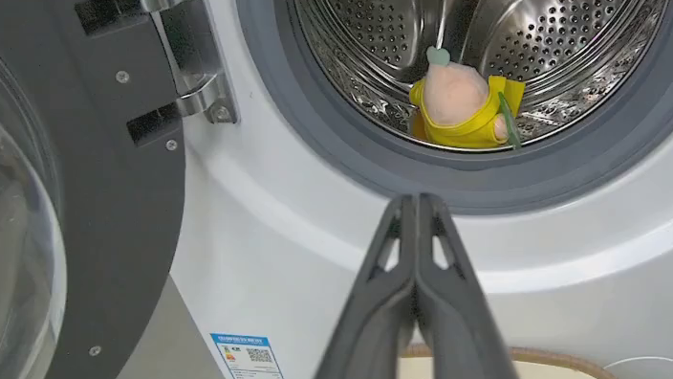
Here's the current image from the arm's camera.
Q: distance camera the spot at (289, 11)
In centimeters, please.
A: 36 centimeters
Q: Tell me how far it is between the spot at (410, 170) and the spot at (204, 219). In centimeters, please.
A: 19 centimeters
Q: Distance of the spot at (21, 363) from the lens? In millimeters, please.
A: 271 millimeters
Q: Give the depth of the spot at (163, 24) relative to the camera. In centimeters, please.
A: 36 centimeters
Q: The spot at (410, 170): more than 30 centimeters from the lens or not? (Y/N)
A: Y
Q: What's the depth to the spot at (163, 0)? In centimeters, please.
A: 32 centimeters
